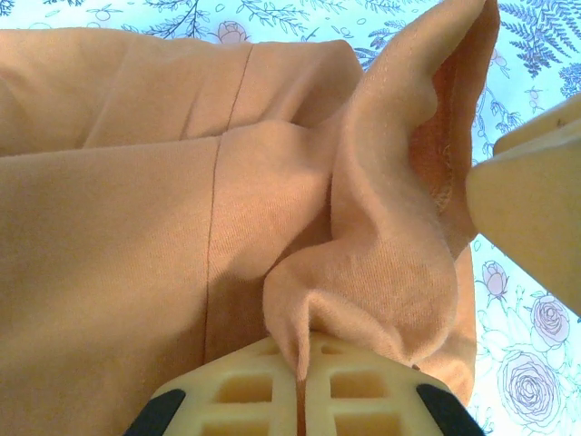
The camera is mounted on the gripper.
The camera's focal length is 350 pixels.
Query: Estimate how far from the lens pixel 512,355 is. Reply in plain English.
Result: In camera coordinates, pixel 512,355 has a depth of 0.183 m.
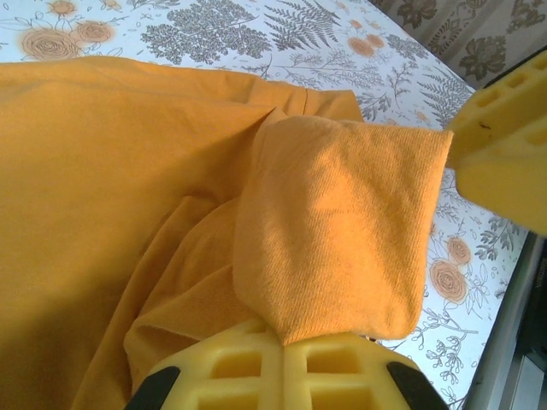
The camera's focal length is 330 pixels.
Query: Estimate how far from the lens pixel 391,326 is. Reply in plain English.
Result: In camera coordinates, pixel 391,326 has a depth of 0.084 m.
